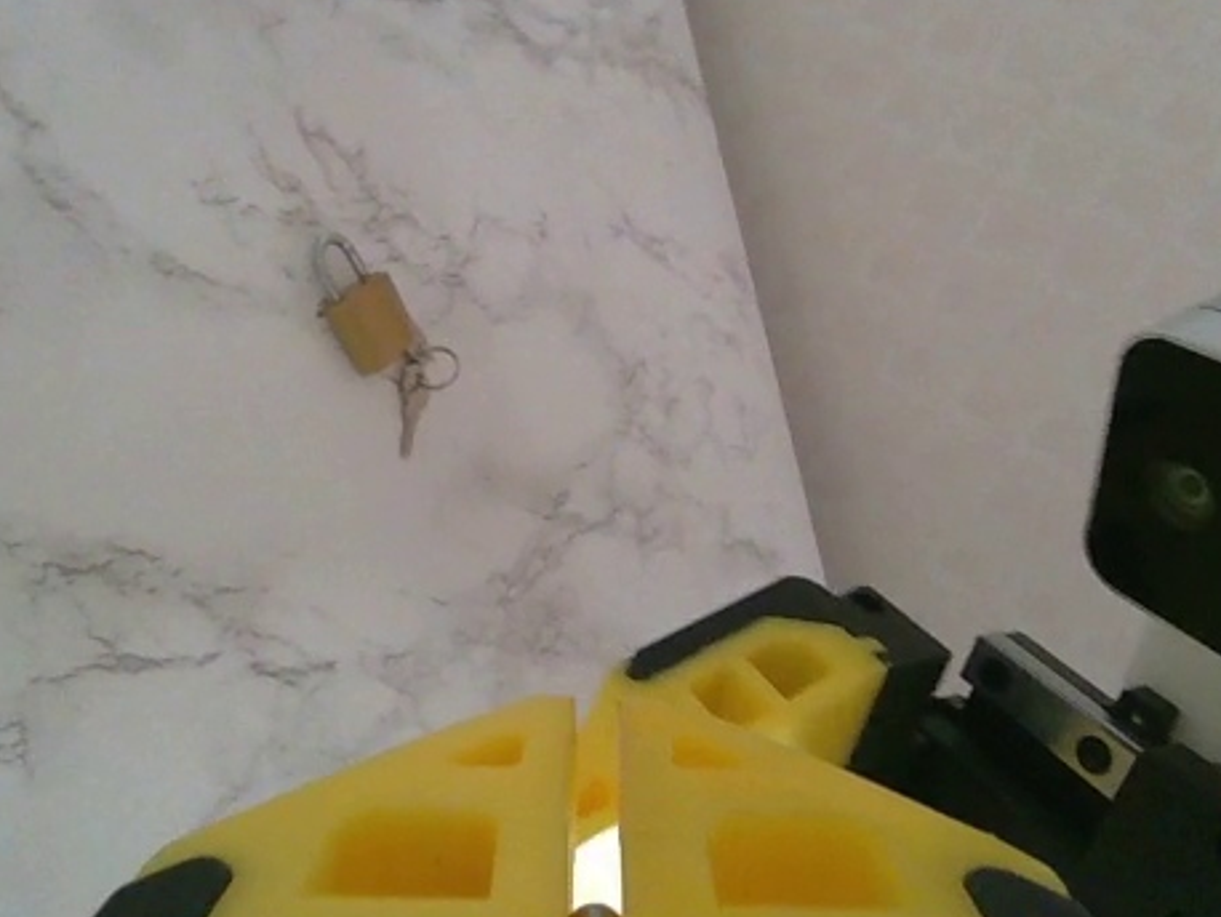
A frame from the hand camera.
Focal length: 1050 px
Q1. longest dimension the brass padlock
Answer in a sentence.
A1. Along its longest axis, the brass padlock measures 43 mm.

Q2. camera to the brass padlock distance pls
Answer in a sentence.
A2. The image puts the brass padlock at a depth of 315 mm.

